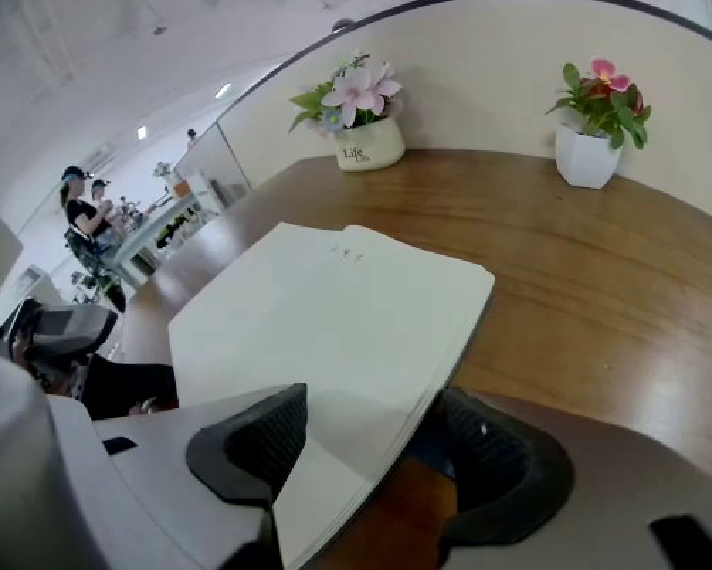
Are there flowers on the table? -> Yes, there are.
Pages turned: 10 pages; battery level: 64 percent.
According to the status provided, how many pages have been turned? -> According to the status, 10 pages have been turned.
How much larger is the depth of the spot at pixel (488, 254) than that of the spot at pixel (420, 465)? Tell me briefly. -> 6.9 cm more distance.
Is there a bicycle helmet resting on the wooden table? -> No, there is not.
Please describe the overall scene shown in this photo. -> A gripper with dark fingertips is positioned over an open book with mostly blank pages on a brown wooden table. Two pots of flowers stand towards the back of the table, in front of a pale partition. In the background on the left, people can be seen in a bright room with white surfaces.
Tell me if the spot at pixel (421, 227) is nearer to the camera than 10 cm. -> No.
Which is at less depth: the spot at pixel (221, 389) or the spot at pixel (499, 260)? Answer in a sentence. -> The closer one is the spot at pixel (221, 389).
